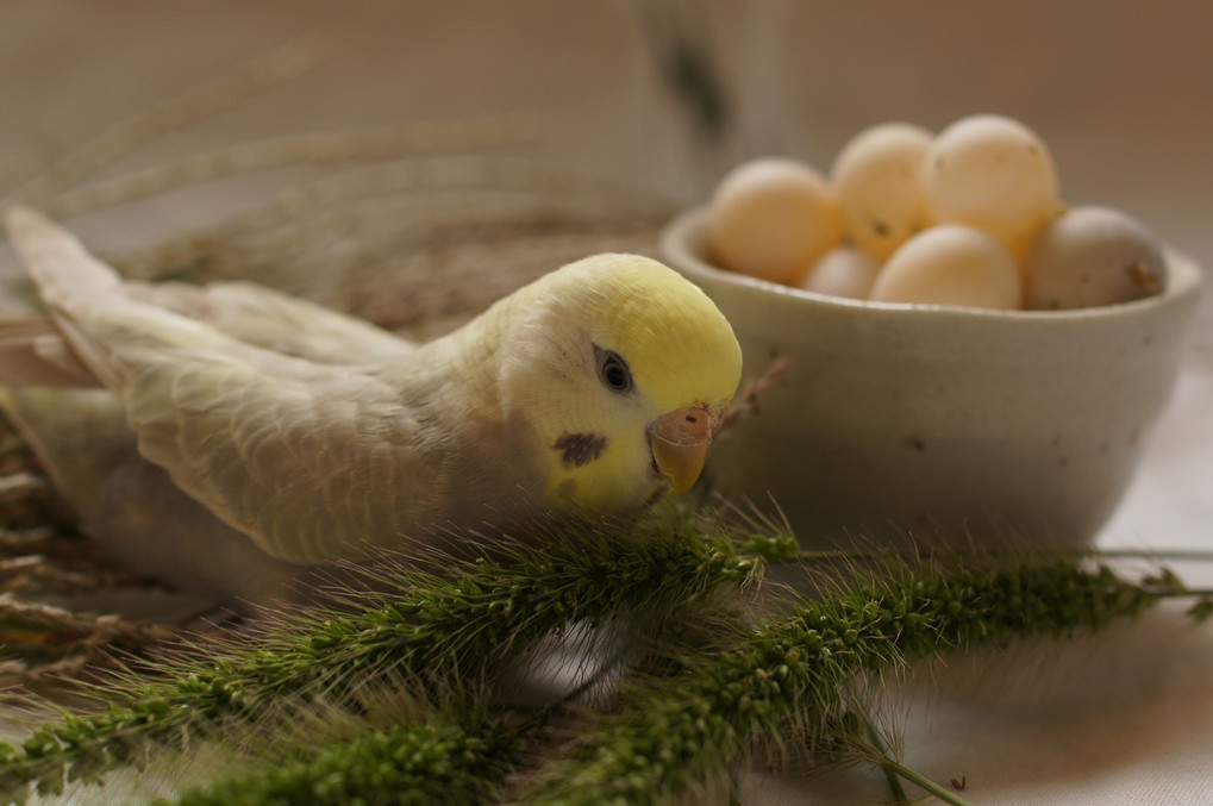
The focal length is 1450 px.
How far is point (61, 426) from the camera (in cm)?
24.7
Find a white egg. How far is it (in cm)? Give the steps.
Position in the image: (951, 270)
Endpoints: (881, 269), (1018, 270)
Apparent span = √((1018 − 881)² + (270 − 269)²) = 137 px
Actual span ≈ 2.2 cm
Distance from the camera = focal length × actual span / apparent span = 1450 × 2.2 / 137 = 23.3 cm
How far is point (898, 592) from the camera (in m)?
0.206
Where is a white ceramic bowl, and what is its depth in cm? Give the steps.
Position in the image: (939, 410)
Endpoints: (743, 383), (1154, 417)
Apparent span = √((1154 − 743)² + (417 − 383)²) = 412 px
Actual span ≈ 6.6 cm
Distance from the camera = focal length × actual span / apparent span = 1450 × 6.6 / 412 = 23.2 cm
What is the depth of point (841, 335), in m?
0.226
